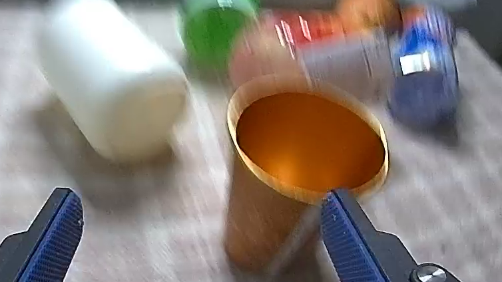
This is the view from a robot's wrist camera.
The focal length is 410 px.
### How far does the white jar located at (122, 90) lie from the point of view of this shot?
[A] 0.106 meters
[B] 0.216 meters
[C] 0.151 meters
[B]

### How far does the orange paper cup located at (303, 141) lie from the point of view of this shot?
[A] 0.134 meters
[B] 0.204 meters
[B]

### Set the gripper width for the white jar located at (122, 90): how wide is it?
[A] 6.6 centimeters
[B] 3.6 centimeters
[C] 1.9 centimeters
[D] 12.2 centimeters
[A]

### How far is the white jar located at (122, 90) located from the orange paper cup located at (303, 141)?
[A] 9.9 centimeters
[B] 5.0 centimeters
[A]

